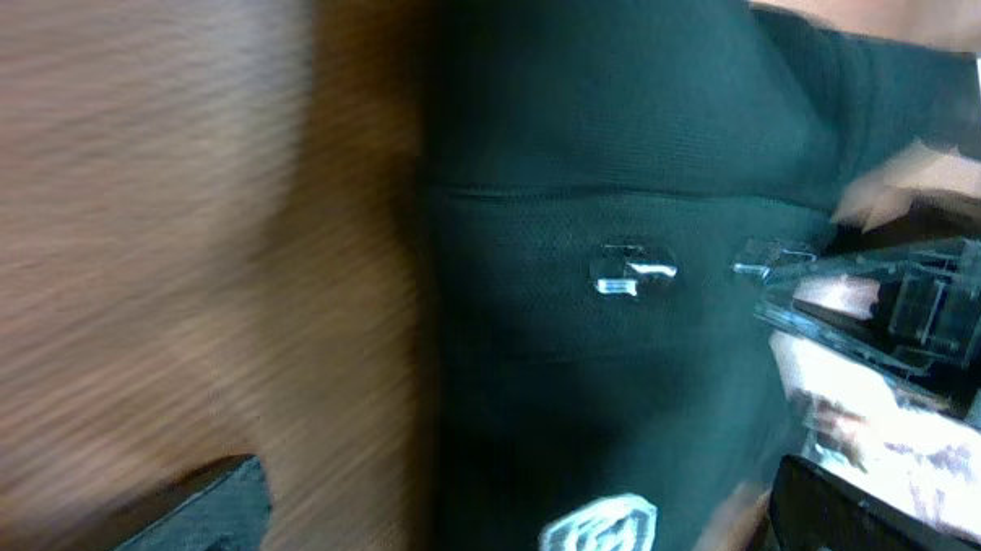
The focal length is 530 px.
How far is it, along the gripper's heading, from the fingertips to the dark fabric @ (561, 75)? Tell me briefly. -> Something like 0.025 meters.
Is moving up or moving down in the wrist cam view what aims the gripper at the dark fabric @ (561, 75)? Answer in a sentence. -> Shift up, then it points at the dark fabric @ (561, 75).
